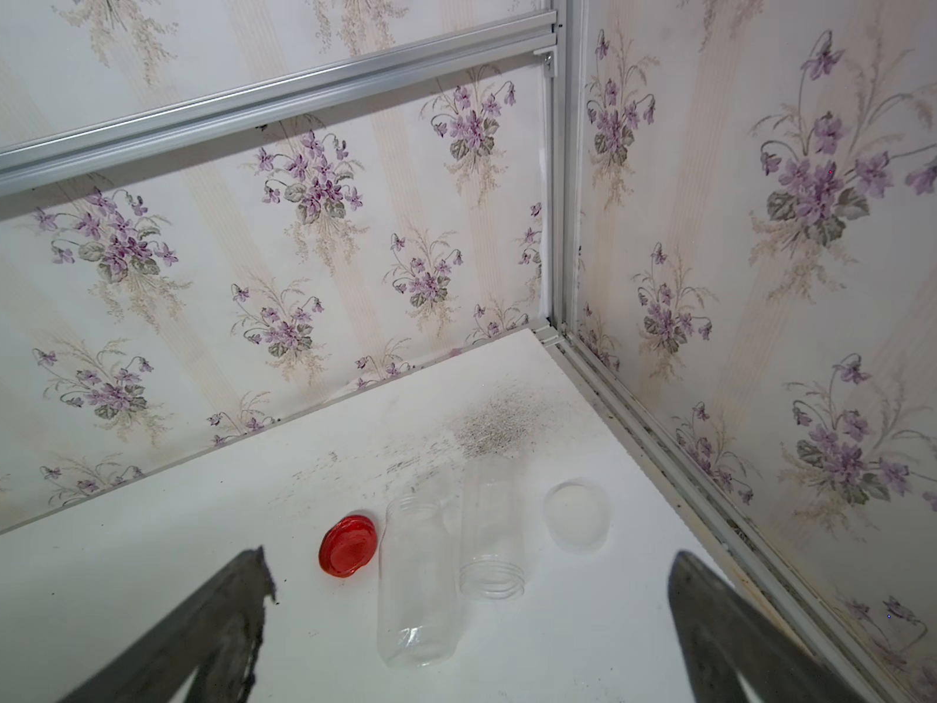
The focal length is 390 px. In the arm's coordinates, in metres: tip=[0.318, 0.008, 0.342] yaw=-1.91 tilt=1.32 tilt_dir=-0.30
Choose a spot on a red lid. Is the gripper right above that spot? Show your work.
Red lid: at (349, 545)
Spot straight below the gripper: below the picture
Error right in the picture ≈ -0.189 m
Error up in the picture ≈ 0.164 m
Picture right, in the arm's axes = (cos(yaw), sin(yaw)) = (cos(-1.91), sin(-1.91)) = (-0.333, -0.943)
Picture up, in the arm's axes = (-sin(yaw), cos(yaw)) = (0.943, -0.333)
Move = error right * picture right + error up * picture up = -0.189 * (-0.333, -0.943) + 0.164 * (0.943, -0.333) = (0.218, 0.124) m
New position = tip + move = (0.318, 0.008) + (0.218, 0.124) = (0.536, 0.132) m
Length of the move = sqrt(0.218^2 + 0.124^2) = 0.251 m
Lined up (within 0.02 m)? 0.251 >= 0.02, so no
